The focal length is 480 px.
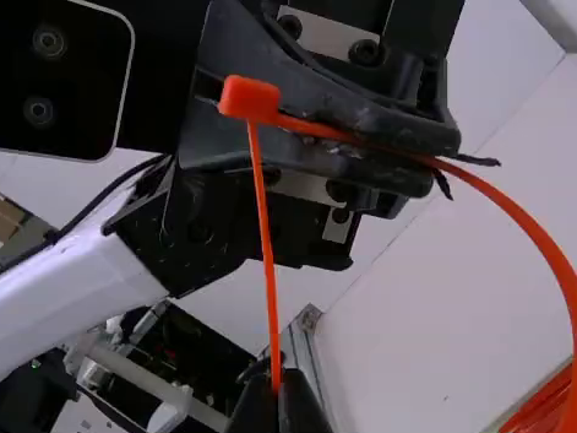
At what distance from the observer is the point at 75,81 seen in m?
0.13

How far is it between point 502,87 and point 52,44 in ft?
2.71

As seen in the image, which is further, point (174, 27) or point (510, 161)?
point (510, 161)

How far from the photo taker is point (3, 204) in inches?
100.65

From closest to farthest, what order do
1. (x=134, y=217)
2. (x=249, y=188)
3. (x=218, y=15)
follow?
(x=218, y=15) → (x=249, y=188) → (x=134, y=217)

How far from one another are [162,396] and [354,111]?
4.038 ft

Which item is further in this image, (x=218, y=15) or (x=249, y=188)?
(x=249, y=188)

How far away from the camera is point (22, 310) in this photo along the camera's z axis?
0.28 m

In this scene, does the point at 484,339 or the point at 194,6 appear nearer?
the point at 194,6

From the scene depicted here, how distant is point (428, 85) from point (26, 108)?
4.07 inches

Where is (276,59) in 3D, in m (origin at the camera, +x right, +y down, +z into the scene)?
(-0.002, -0.030, 0.093)

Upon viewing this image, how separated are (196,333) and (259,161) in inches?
78.87

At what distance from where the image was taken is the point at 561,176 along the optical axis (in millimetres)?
647

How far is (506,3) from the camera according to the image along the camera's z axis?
768mm

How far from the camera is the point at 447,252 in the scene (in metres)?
0.73

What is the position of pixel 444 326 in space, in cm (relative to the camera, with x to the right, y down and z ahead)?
(20.8, 14.8, 64.7)

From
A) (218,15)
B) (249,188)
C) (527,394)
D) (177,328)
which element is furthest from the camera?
(177,328)

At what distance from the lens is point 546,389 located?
476mm

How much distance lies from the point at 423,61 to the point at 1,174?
81.2cm

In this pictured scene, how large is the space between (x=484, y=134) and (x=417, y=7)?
0.77 meters

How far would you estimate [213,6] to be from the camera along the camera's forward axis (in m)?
0.12

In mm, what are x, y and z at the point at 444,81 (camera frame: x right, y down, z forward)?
(40, -35, 125)

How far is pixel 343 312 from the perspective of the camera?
0.87 meters
